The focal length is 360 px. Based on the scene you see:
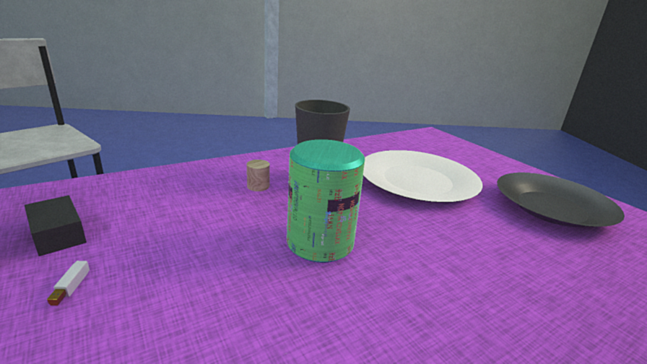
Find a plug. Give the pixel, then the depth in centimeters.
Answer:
(68,282), 30.9 centimeters

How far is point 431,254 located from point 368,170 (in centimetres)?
19.5

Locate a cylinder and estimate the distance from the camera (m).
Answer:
(258, 175), 0.493 m

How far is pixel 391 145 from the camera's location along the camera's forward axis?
0.713 m

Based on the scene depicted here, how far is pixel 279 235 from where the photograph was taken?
16.30 inches

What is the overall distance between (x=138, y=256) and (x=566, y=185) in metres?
0.593

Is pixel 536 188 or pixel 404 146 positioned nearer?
pixel 536 188

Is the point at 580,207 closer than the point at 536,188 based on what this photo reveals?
Yes

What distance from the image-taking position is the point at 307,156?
0.341 metres

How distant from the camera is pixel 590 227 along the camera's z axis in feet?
1.579

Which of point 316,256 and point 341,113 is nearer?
point 316,256

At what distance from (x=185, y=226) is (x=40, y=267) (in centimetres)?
13.4

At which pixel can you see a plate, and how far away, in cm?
(422, 175), 58.2 cm

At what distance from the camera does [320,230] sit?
353mm

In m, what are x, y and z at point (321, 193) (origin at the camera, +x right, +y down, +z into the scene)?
(-0.002, 0.010, 0.335)

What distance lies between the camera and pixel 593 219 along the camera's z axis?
48.4 cm

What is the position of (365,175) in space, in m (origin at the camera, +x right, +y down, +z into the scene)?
(0.063, -0.010, 0.542)

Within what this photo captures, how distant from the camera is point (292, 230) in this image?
1.220ft

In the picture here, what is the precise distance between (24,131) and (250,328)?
1919 mm

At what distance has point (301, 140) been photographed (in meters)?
0.492
